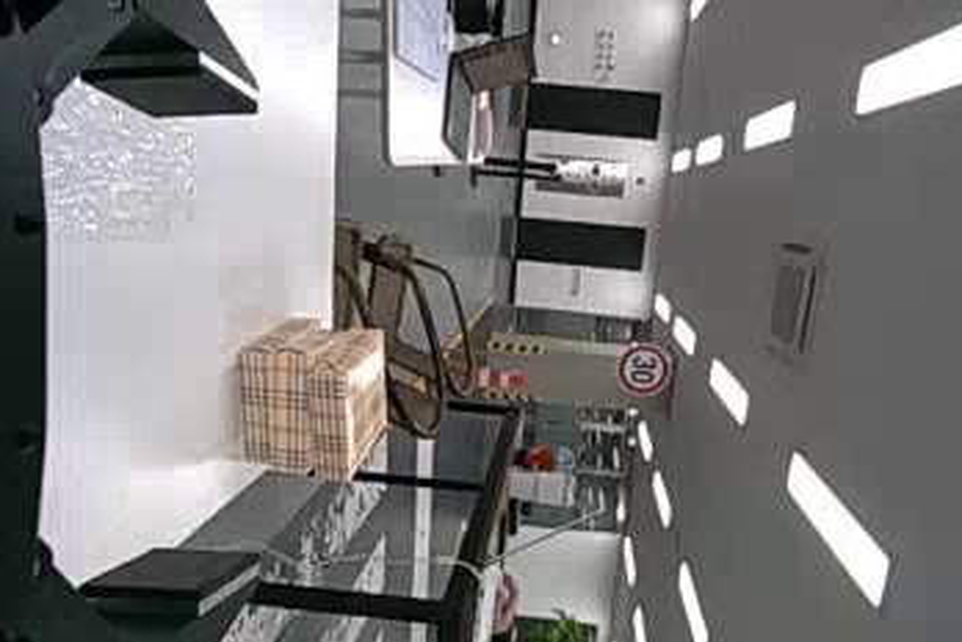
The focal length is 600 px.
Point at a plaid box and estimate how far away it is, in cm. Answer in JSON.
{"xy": [349, 405], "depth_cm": 48.8}
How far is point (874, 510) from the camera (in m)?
3.061
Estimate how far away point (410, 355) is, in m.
2.185
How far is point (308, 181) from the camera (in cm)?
58.9
